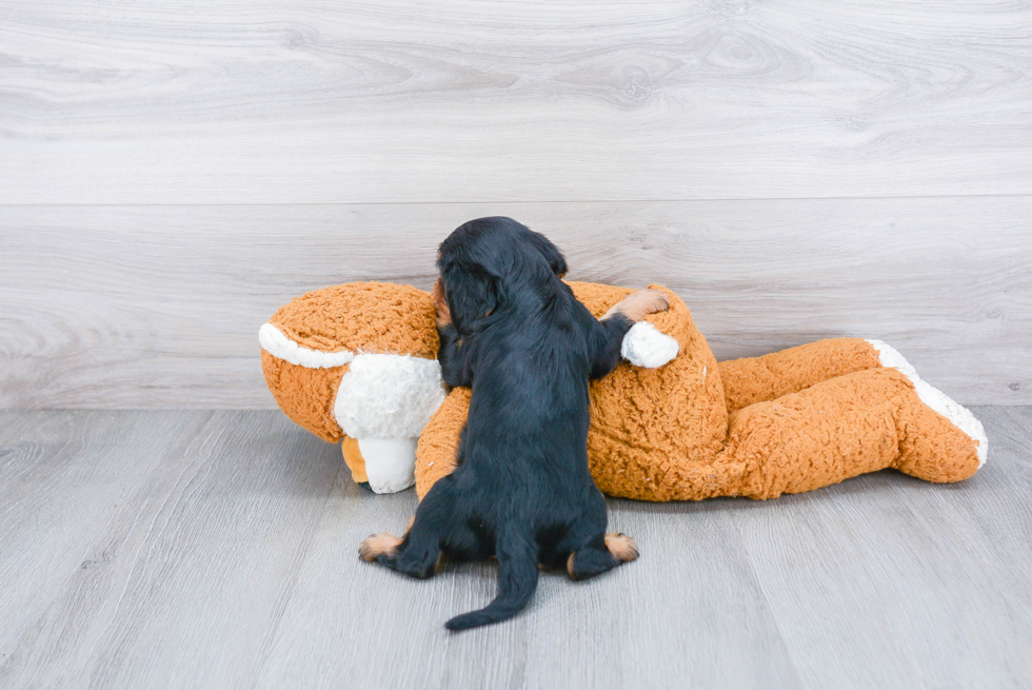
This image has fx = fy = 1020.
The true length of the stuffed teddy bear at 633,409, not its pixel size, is 627 mm.
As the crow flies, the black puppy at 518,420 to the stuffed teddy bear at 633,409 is 134 mm.
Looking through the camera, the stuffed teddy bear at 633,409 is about 876 mm away.
